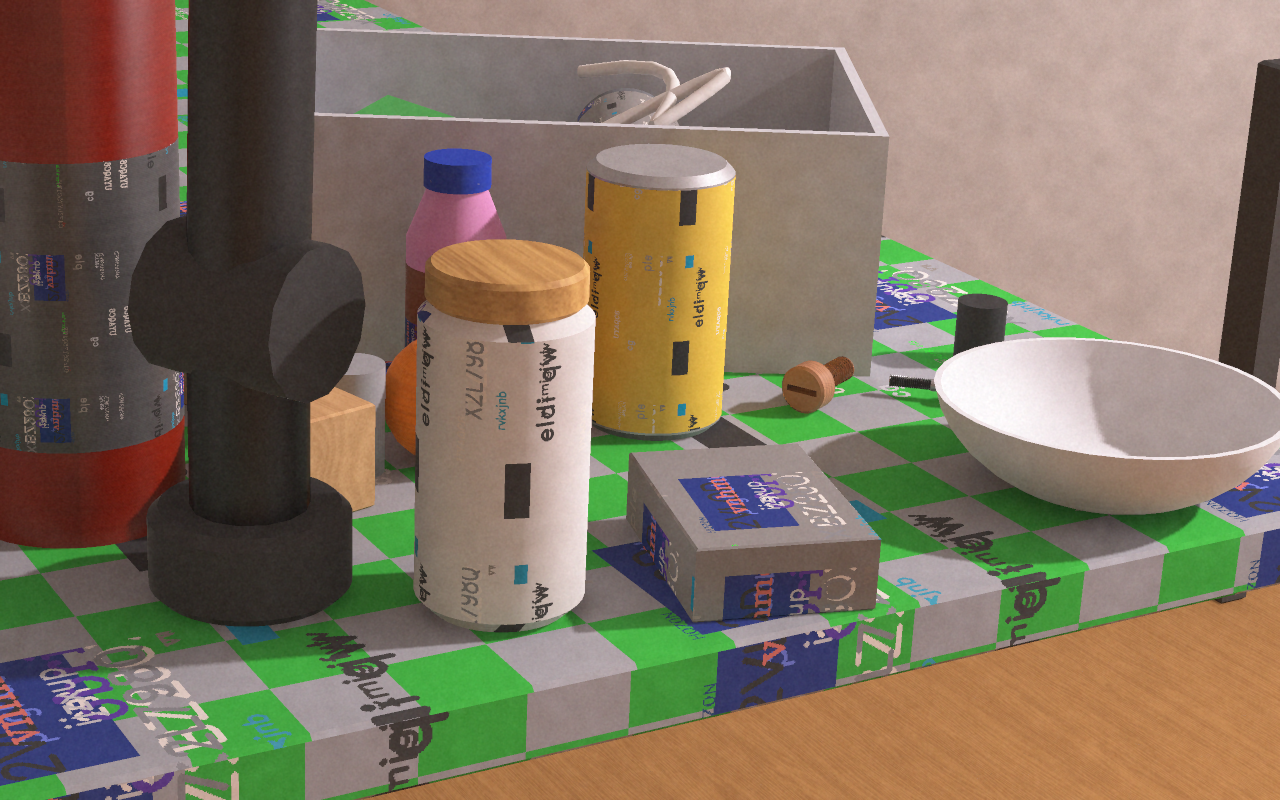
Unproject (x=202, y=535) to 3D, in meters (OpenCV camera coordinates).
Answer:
(-0.159, 0.049, 0.885)

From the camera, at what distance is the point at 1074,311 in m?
3.421

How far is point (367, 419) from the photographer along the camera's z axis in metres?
0.990

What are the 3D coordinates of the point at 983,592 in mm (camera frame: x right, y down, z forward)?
(135, 76, 957)

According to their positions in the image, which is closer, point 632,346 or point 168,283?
point 168,283

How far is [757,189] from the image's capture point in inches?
45.38

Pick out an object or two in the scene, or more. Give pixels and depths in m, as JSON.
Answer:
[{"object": "box", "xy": [751, 532], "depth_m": 0.921}, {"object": "jar", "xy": [503, 434], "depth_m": 0.867}]

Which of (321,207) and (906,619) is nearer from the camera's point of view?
(906,619)

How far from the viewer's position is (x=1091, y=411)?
3.650 ft

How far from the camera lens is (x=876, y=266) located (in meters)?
1.167

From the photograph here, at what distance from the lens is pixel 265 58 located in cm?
84.0

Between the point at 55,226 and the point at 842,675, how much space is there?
342 mm

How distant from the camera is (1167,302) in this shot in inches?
133.37

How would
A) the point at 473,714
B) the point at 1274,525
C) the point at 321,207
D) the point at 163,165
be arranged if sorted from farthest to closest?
the point at 321,207, the point at 1274,525, the point at 163,165, the point at 473,714

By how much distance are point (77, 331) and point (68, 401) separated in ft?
0.094

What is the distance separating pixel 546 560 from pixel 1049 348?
12.98 inches

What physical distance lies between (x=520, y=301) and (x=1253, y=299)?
2.086 metres

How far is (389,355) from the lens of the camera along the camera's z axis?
1.176 meters
